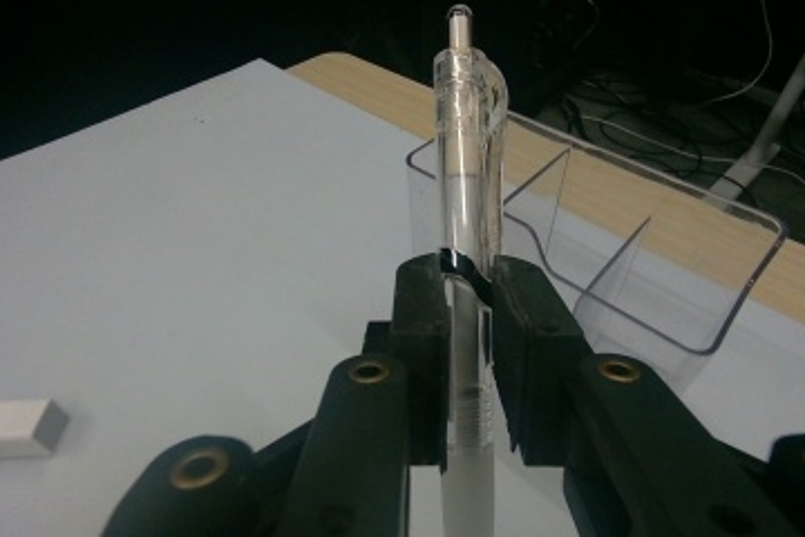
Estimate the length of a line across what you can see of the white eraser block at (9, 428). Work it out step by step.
Real size: about 2.3 cm
Edges: (8, 400), (10, 454)
Size in pixels = sqrt((10 - 8)^2 + (454 - 400)^2) = 54 px
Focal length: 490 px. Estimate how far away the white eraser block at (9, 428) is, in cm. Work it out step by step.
Distance = focal length * real size / size in pixels = 490 * 2.3 / 54 = 20.9 cm
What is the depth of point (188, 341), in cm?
25.8
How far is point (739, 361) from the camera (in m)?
0.25
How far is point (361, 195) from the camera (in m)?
0.34
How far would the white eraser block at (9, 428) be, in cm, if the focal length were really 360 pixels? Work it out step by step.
Distance = focal length * real size / size in pixels = 360 * 2.3 / 54 = 15.3 cm
